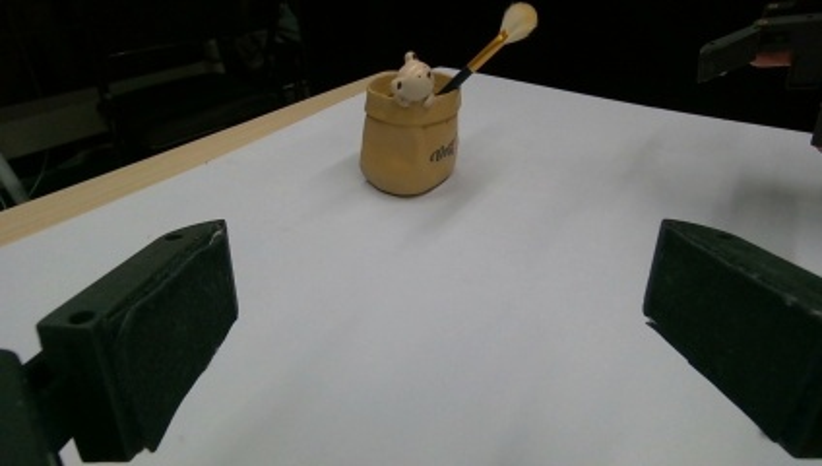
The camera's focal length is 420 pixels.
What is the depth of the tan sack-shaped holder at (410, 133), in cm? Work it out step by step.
Actual size: about 7.3 cm
Edges: (363, 131), (455, 139)
Apparent size = sqrt((455 - 363)^2 + (139 - 131)^2) = 92 px
Depth = focal length * actual size / apparent size = 420 * 7.3 / 92 = 33.3 cm
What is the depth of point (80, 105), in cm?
126.2
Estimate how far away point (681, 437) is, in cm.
18.3
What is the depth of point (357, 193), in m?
0.345
